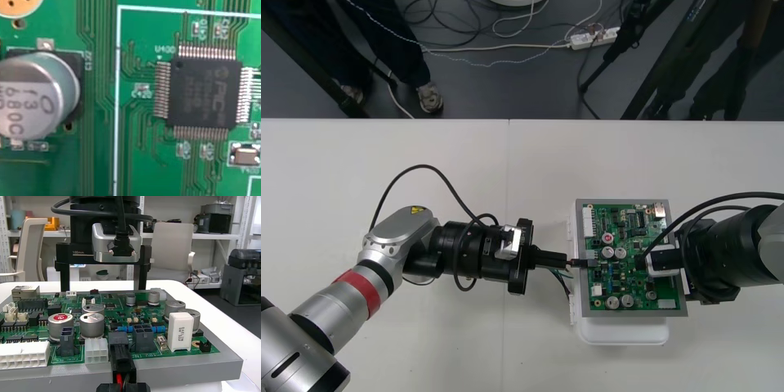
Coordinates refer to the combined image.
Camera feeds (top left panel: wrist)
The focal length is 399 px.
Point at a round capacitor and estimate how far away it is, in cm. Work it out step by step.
Position in the image: (28, 98)
Edges: (20, 54), (39, 138)
Span in pixels = sqrt((39 - 20)^2 + (138 - 54)^2) = 86 px
True span ≈ 1.0 cm
Depth = focal length * true span / span in pixels = 399 * 1.0 / 86 = 4.6 cm
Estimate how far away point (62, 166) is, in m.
0.059
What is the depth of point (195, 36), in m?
0.054
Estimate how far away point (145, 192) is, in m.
0.061
